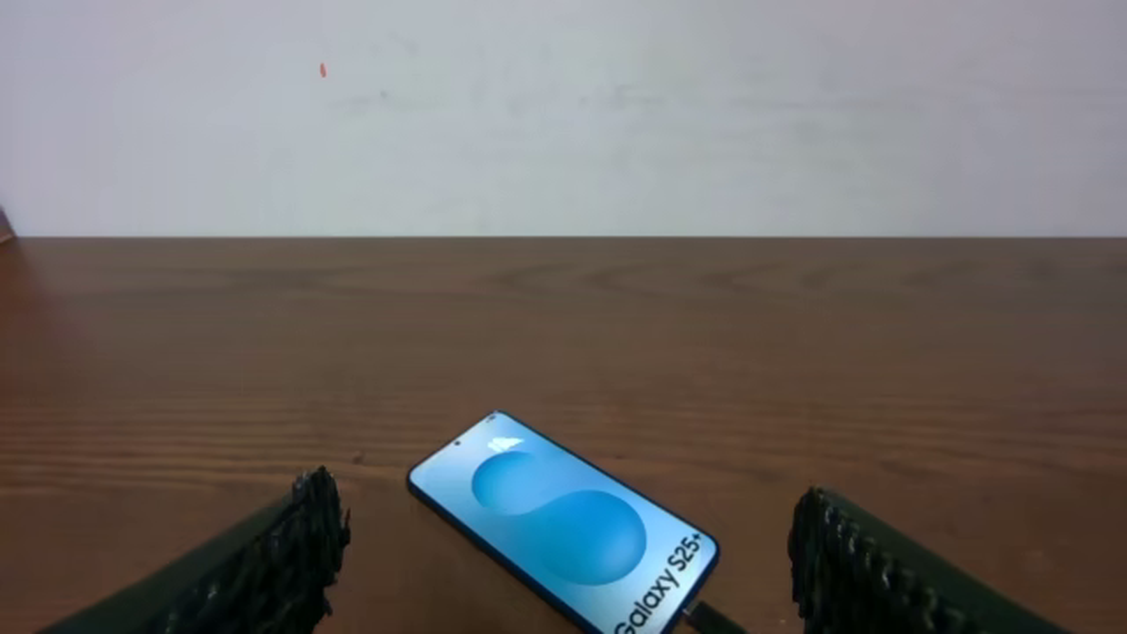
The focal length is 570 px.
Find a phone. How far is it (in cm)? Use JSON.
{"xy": [608, 555], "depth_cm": 27.1}
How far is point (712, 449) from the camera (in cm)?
34.6
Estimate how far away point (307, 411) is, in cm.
36.7
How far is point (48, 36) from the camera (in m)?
0.506
